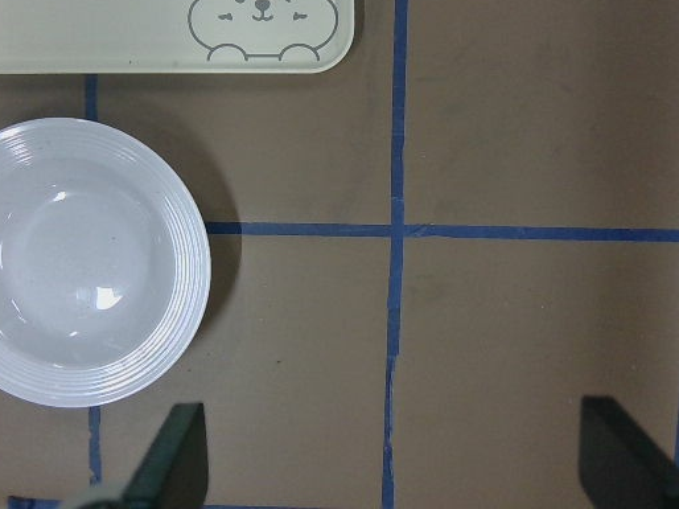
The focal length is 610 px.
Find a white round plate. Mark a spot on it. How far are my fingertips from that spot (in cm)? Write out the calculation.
Where the fingertips would meet: pixel (389, 414), depth: about 16.0 cm
White round plate: pixel (66, 265), depth: about 49.3 cm
Forward = object depth - fingertip depth = 49.3 - 16.0 = 33.3 cm
Right of the fingertips: about -23.4 cm
Down from the fingertips: about -0.1 cm
Distance = sqrt(forward^2 + right^2 + down^2) = sqrt(33.3^2 + (-23.4)^2 + (-0.1)^2) = 40.7 cm
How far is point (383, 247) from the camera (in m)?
0.495
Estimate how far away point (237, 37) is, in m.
0.480
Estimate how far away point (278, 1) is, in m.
0.476
